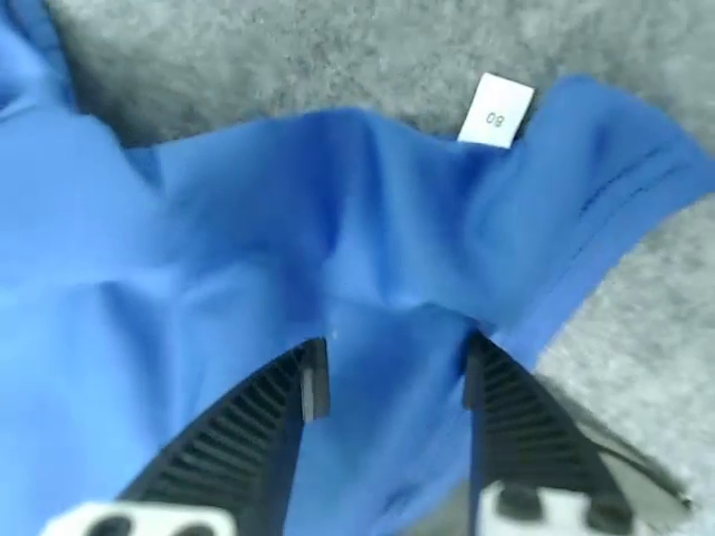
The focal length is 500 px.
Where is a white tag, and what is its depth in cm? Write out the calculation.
Position in the image: (494, 112)
Endpoints: (471, 105), (521, 124)
Size in the image = √((521 − 471)² + (124 − 105)²) = 53 px
Physical size ≈ 1.4 cm
Depth = focal length × physical size ÷ size in the image = 500 × 1.4 ÷ 53 = 13.2 cm
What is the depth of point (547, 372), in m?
0.158
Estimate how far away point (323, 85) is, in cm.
12.5
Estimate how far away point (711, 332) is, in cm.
14.8
